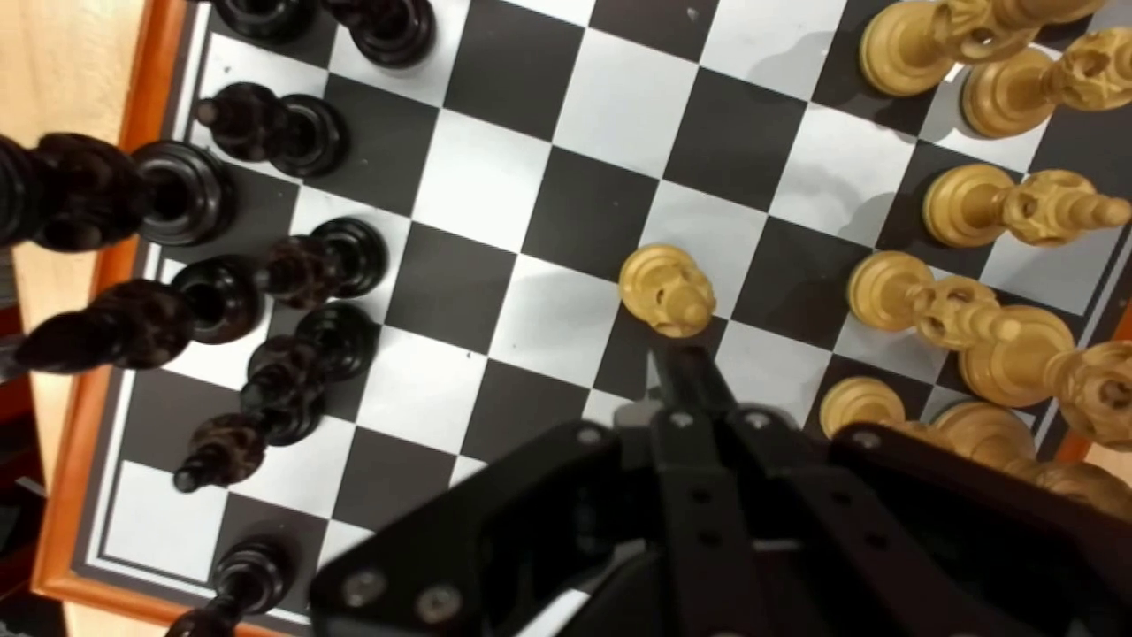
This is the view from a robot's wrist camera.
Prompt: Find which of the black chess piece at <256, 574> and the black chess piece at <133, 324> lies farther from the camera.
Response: Checking the black chess piece at <256, 574> against the black chess piece at <133, 324>, the farther from the camera turns out to be the black chess piece at <256, 574>.

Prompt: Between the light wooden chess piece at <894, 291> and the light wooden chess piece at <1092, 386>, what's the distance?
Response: The distance separating the light wooden chess piece at <894, 291> and the light wooden chess piece at <1092, 386> is roughly 5.8 centimetres.

